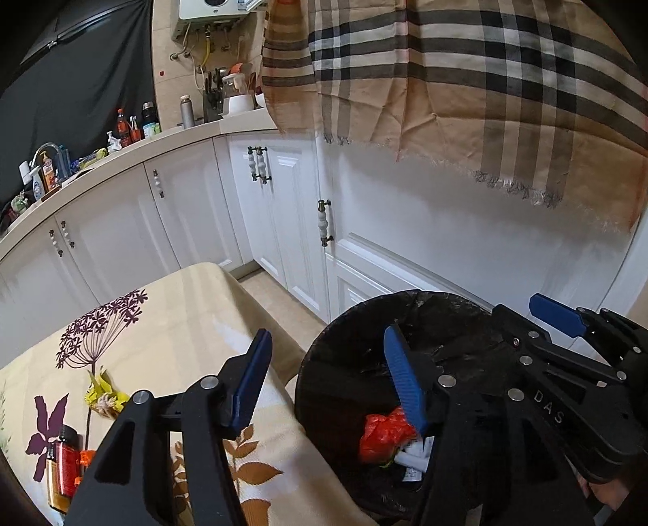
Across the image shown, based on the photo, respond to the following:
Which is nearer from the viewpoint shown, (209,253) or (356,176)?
(356,176)

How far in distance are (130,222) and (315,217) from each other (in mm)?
734

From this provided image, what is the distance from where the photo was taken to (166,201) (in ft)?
2.591

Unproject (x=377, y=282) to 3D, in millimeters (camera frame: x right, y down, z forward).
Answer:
(109, 24, 537)

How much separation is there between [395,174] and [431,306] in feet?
0.708

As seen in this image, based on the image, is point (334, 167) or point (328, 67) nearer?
point (328, 67)

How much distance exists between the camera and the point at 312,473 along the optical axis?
0.103 metres

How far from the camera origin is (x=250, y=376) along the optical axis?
8.6cm

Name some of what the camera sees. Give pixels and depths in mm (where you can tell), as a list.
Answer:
- table (195, 308): 212 mm
- crumpled yellow wrapper (101, 395)
- small amber bottle (61, 465)
- trash bin (324, 356): 270 mm

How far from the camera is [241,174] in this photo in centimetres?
85.1

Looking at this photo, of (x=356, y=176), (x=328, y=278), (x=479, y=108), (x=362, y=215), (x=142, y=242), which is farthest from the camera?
(x=142, y=242)

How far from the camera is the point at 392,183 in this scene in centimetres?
38.7

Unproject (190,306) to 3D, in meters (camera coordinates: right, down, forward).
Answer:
(-0.133, 0.034, 0.214)

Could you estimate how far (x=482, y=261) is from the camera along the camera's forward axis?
1.039ft

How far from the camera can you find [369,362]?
1.072 feet

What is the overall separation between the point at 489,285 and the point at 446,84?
0.939ft

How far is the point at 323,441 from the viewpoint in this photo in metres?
0.211

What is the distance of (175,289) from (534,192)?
400mm
